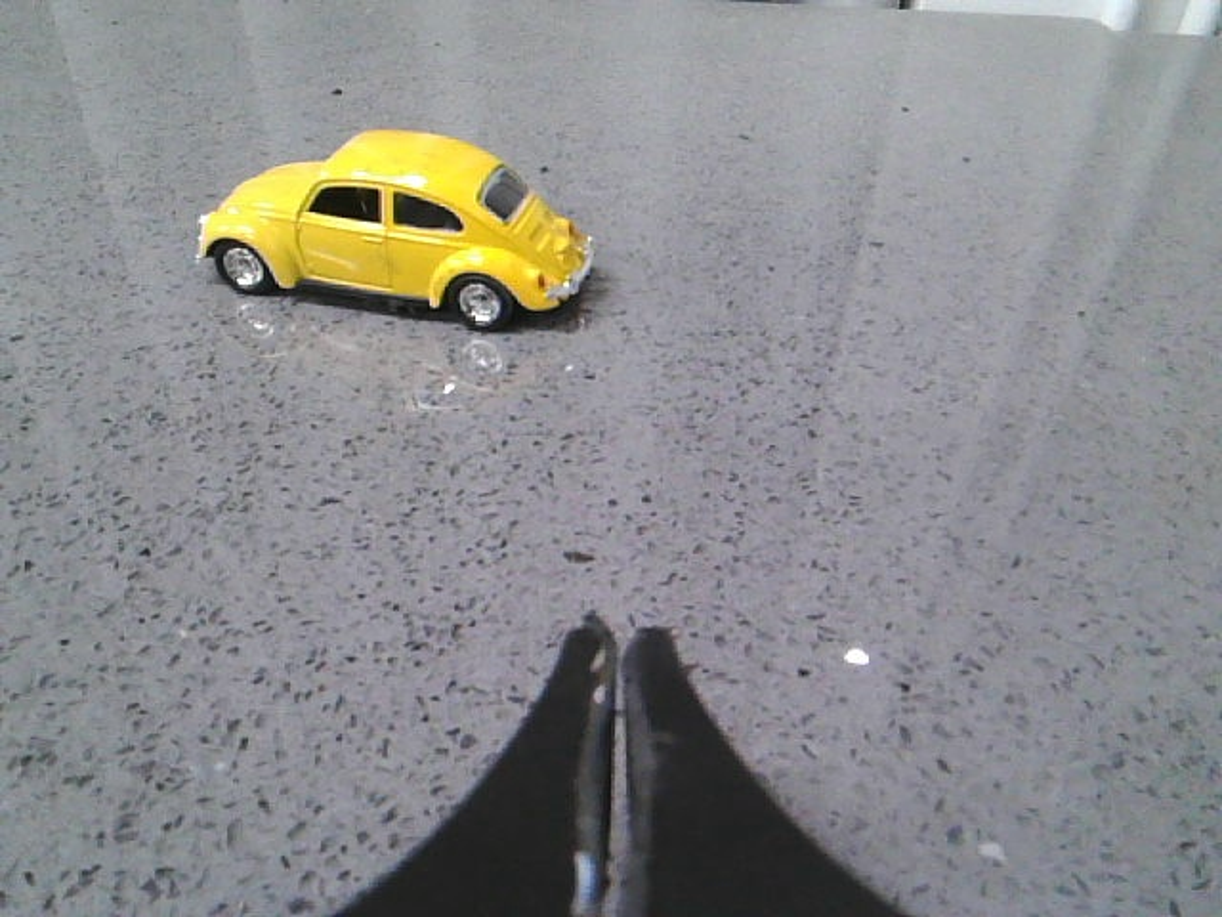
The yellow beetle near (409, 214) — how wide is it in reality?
It's about 0.047 metres across.
